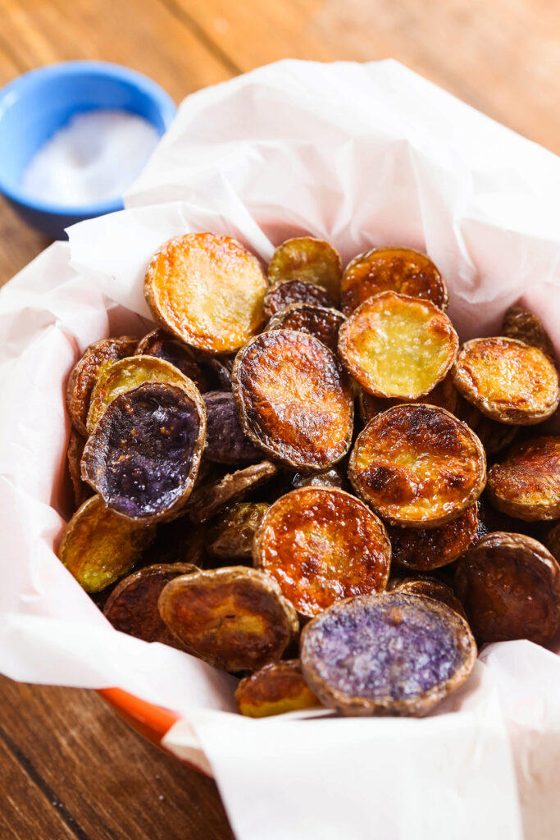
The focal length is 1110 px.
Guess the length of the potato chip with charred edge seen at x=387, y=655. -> Around 39 mm.
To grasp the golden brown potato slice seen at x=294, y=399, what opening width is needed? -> Around 29 mm.
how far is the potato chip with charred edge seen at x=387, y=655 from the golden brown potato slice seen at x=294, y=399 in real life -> Around 73 mm.
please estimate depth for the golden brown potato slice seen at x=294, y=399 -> Around 286 mm.
